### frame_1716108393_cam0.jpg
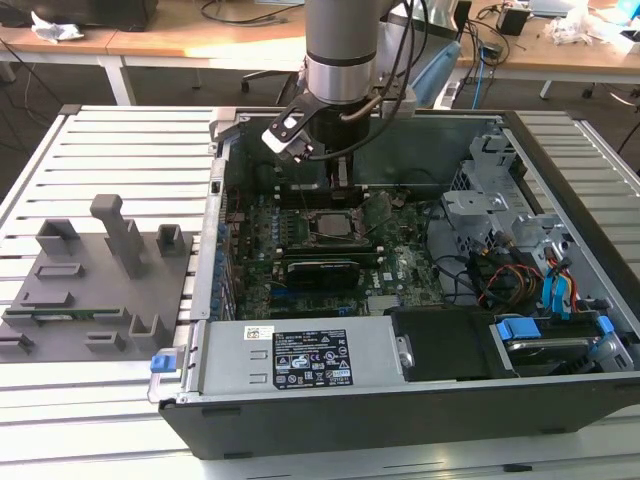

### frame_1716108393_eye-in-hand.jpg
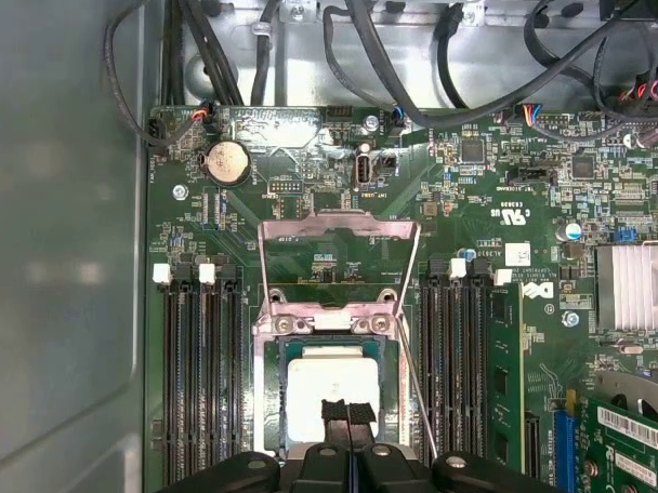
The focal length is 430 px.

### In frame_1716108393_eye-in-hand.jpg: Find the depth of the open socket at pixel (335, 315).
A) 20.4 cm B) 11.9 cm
A) 20.4 cm

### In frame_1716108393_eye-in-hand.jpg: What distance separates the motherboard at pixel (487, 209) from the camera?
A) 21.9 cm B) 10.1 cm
A) 21.9 cm

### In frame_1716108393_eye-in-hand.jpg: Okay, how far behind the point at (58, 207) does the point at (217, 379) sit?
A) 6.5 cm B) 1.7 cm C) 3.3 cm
A) 6.5 cm

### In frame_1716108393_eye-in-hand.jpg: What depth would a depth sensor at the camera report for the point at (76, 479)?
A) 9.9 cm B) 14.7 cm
B) 14.7 cm

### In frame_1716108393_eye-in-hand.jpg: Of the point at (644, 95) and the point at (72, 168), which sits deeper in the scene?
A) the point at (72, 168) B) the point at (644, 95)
B) the point at (644, 95)

